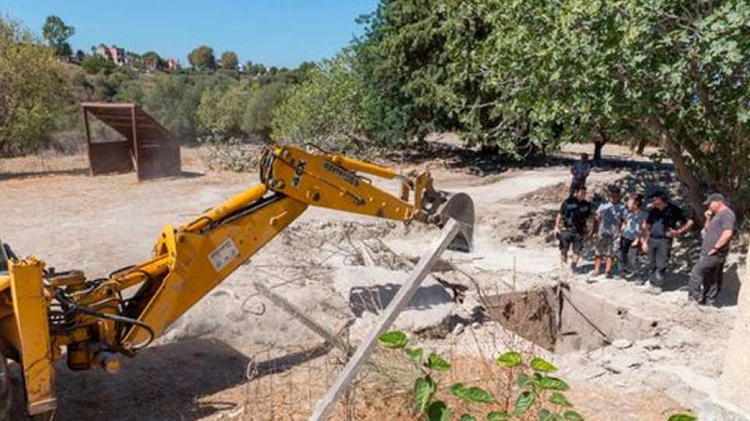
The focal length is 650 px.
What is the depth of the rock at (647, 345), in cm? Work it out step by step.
Opposite edges: (637, 345), (661, 342)
True size ≈ 26.5 cm
Apparent size = √((661 − 637)² + (345 − 342)²) = 24 px
Depth = focal length × true size ÷ apparent size = 650 × 26.5 ÷ 24 = 717.7 cm
